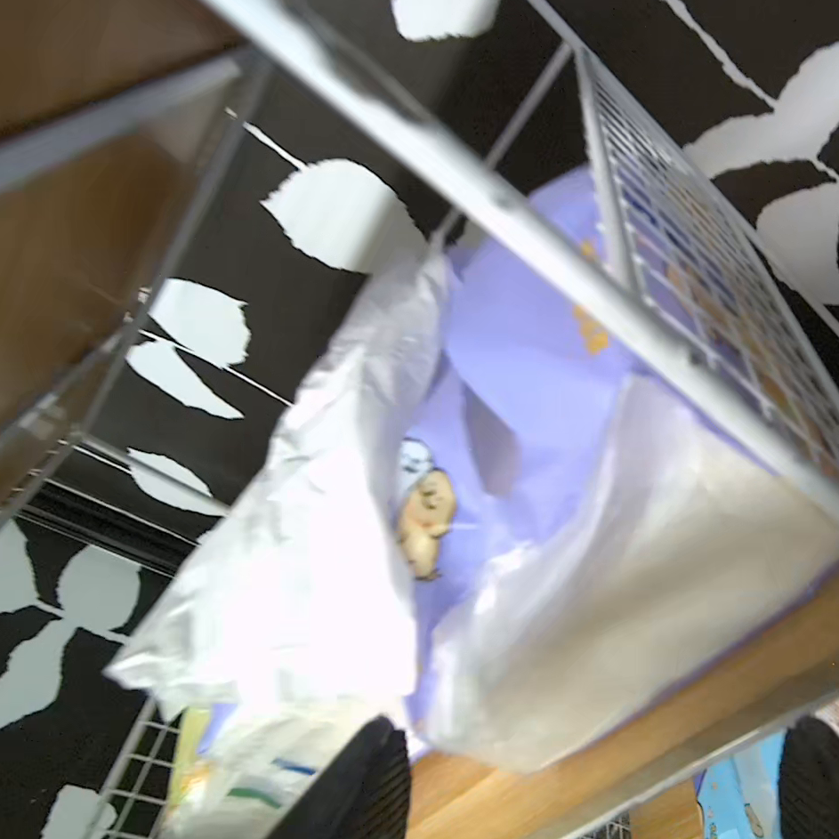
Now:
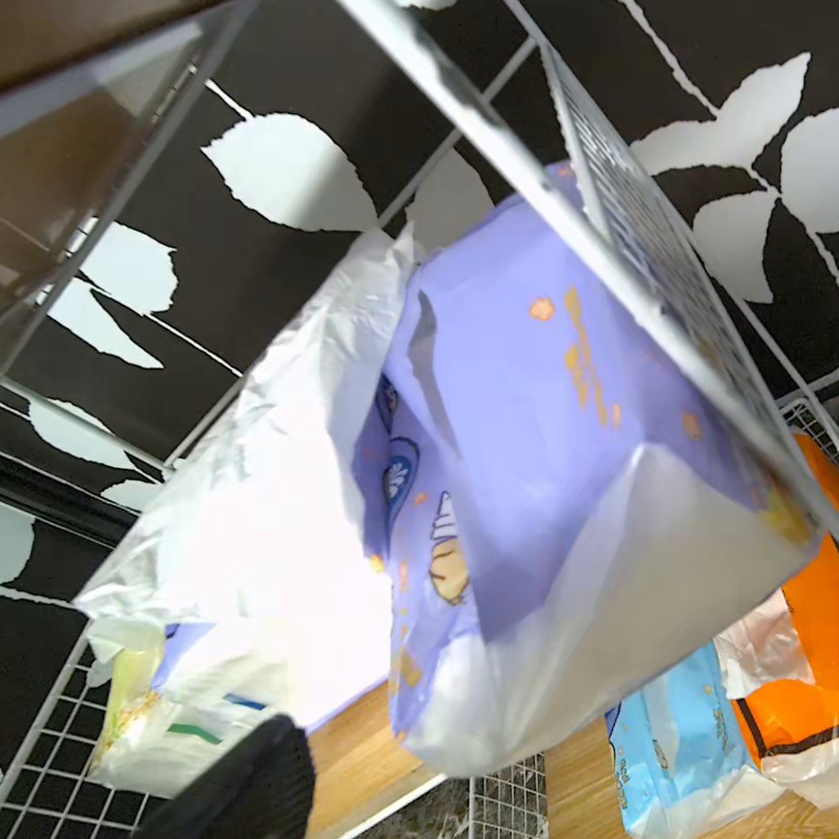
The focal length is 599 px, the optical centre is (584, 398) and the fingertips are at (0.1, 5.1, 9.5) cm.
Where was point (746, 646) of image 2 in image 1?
out of view
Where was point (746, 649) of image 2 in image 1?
out of view
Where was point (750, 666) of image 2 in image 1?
out of view
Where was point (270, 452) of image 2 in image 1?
[307, 512]
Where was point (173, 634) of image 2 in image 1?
[214, 707]
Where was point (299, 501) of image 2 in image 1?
[339, 565]
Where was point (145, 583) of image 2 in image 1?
[179, 653]
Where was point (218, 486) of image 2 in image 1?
[252, 548]
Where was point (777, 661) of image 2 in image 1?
out of view
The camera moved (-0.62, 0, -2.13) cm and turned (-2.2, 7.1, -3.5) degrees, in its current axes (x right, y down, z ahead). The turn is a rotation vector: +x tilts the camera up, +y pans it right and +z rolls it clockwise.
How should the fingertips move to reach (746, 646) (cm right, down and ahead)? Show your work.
Same point in image 1: out of view, so can't triangulate
Depth by eye ≈ 30.1 cm
Right of the camera ≈ 8.2 cm
Down from the camera ≈ 11.6 cm
From the fingertips = (right, down, depth) − fingertips = (8.2, 11.6, 30.1) − (0.1, 5.1, 9.5) = (8.1, 6.5, 20.6) cm
Would the fingertips close on that exact spot? no
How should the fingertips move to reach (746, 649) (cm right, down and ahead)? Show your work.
Same point in image 1: out of view, so can't triangulate
Depth by eye ≈ 30.0 cm
Right of the camera ≈ 8.1 cm
Down from the camera ≈ 11.7 cm
From the fingertips = (right, down, depth) − fingertips = (8.1, 11.7, 30.0) − (0.1, 5.1, 9.5) = (8.0, 6.6, 20.5) cm
Would the fingertips close on that exact spot? no
